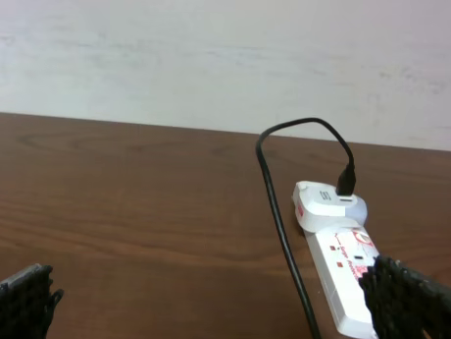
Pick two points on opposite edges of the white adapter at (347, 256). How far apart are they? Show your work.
Actual size ≈ 6.6 cm
Opposite edges: (316, 268), (375, 246)
Size in pixels = √((375 - 316)² + (268 - 246)²) = 63 px
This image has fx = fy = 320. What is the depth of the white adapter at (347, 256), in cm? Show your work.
Distance from the camera = focal length · actual size / size in pixels = 320 · 6.6 / 63 = 33.5 cm
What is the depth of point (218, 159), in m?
0.513
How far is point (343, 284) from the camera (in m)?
0.281
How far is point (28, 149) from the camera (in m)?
0.504
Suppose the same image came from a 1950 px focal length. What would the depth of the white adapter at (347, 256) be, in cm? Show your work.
Distance from the camera = focal length · actual size / size in pixels = 1950 · 6.6 / 63 = 204.3 cm
